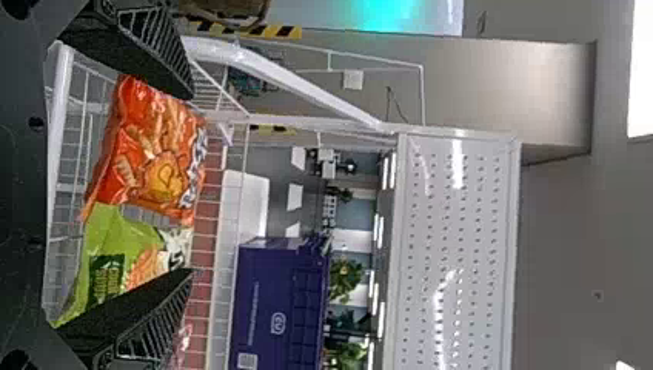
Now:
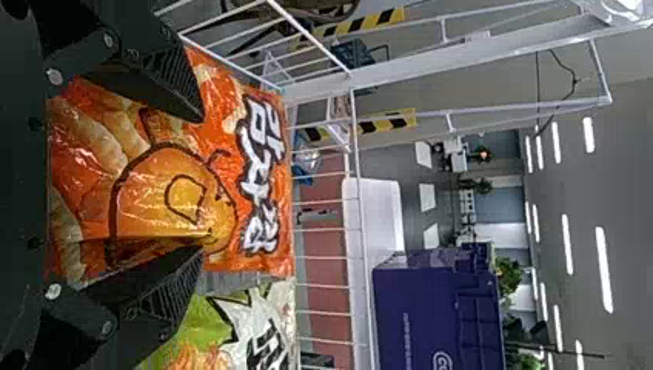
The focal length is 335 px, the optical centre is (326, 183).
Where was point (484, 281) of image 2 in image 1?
[315, 261]
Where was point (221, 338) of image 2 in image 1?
[159, 246]
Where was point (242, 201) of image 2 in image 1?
[185, 180]
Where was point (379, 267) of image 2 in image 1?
[243, 245]
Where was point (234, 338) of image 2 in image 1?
[165, 249]
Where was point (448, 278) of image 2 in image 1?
[292, 258]
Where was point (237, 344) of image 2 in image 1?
[166, 252]
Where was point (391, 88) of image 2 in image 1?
[279, 96]
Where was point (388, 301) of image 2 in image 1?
[244, 273]
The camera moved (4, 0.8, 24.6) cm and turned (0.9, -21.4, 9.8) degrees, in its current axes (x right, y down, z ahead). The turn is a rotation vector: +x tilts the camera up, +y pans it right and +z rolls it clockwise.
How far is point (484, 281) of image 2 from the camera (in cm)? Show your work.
Same point in image 1: (315, 261)
Lens distortion: small
Without the rotation = (315, 261) rotated by (-0.9, 21.4, -9.8) degrees = (460, 262)
Disparity in x = 460 - 484 = -24 px
Pixels from centre = 460 - 326 = 134 px
Depth = (focal length × move right - pixels from centre × move ahead) / disparity = (335 × 4 - 134 × 24.6) / (-24) = (1340 - 3296.4) / (-24) = -1956.4 / (-24) = 81.5 cm
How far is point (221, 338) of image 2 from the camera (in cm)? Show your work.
Same point in image 1: (159, 246)
Lens distortion: small
Without the rotation = (159, 246) rotated by (-0.9, 21.4, -9.8) degrees = (307, 260)
Disparity in x = 307 - 221 = 86 px
Pixels from centre = 307 - 326 = -19 px
Depth = (focal length × move right - pixels from centre × move ahead) / disparity = (335 × 4 - (-19) × 24.6) / 86 = (1340 - (-467.4)) / 86 = 1807.4 / 86 = 21.0 cm
